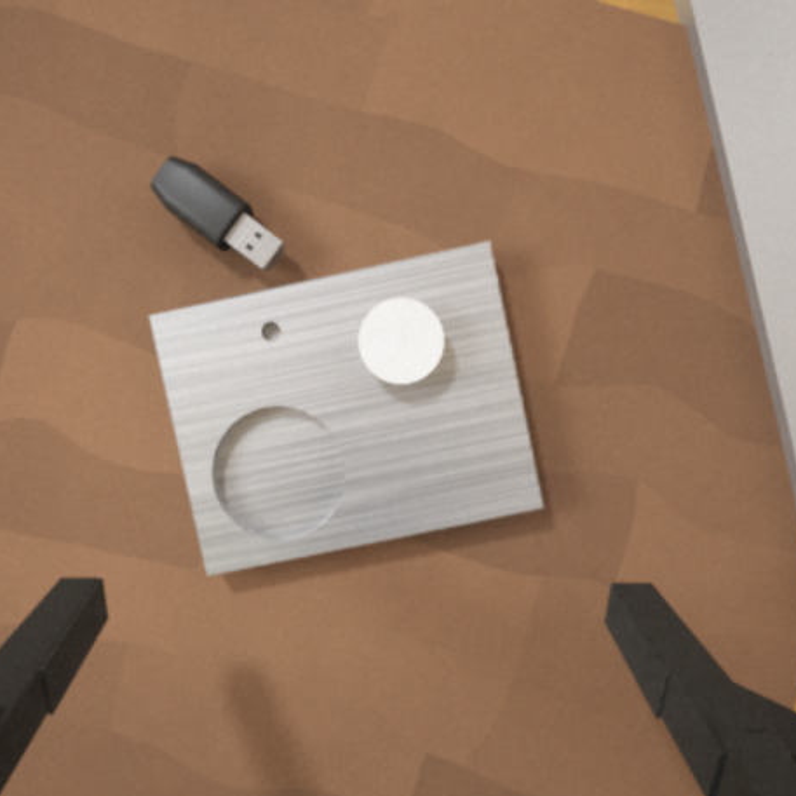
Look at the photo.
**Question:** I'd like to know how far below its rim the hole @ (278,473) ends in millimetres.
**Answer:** 4 millimeters

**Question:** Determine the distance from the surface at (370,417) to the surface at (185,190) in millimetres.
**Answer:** 69 millimeters

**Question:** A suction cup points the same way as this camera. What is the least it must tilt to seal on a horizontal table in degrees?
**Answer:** 1 degree

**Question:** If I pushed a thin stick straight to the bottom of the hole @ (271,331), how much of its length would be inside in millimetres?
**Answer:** 3 millimeters

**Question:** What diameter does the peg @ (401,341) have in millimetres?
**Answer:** 19 millimeters

